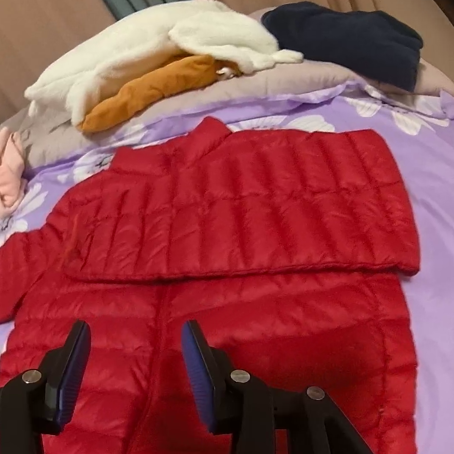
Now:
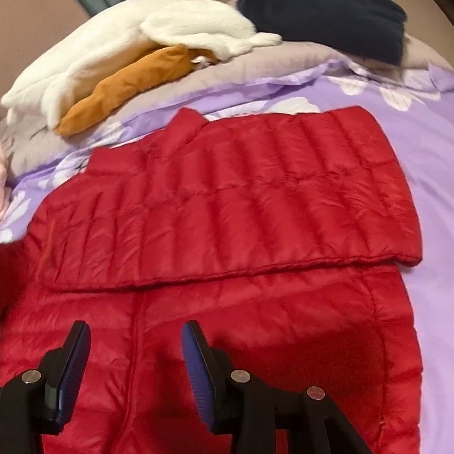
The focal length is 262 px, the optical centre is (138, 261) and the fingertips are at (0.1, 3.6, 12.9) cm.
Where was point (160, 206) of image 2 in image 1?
[188, 208]
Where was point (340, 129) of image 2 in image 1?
[353, 149]
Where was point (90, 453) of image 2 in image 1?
[114, 434]
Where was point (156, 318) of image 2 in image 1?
[181, 309]
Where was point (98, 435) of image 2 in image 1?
[122, 417]
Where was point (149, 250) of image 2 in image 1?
[176, 247]
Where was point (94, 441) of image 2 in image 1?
[117, 423]
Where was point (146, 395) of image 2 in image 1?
[168, 381]
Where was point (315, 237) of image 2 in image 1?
[328, 244]
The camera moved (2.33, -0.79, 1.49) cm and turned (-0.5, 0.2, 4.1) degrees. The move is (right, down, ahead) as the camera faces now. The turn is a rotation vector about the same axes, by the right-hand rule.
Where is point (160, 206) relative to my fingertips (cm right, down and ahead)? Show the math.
Match in image 1: (188, 208)
Lens distortion: small
Without the rotation = (188, 208) rotated by (0.5, -0.2, -4.1) degrees = (183, 202)
Disparity in x = 183 − 160 = 23 px
Pixels from centre = 183 − 138 = 45 px
Depth = (focal length × move right − pixels from centre × move ahead) ÷ disparity = (262 × 2.33 − 45 × 1.49) ÷ 23 = (610.46 − 67.05) ÷ 23 = 543.41 ÷ 23 = 23.6 cm
Right of the camera = (x − centre x) × depth ÷ focal length = (160 − 138) × 23.6 ÷ 262 = 2.0 cm
Down from the camera = (y − centre y) × depth ÷ focal length = (206 − 261) × 23.6 ÷ 262 = -5.0 cm
Offset = (right, down, depth) − fingertips = (2.0, -5.0, 23.6) − (0.1, 3.6, 12.9) = (1.9, -8.6, 10.7) cm
Between the fingers? no
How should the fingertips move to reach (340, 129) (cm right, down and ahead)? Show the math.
Match in image 1: (353, 149)
Lens distortion: too large to triangulate
Estimated depth ≈ 16.0 cm
Right of the camera ≈ 18.1 cm
Down from the camera ≈ -11.9 cm
Offset = (right, down, depth) − fingertips = (18.1, -11.9, 16.0) − (0.1, 3.6, 12.9) = (18.0, -15.5, 3.1) cm
Between the fingers? no
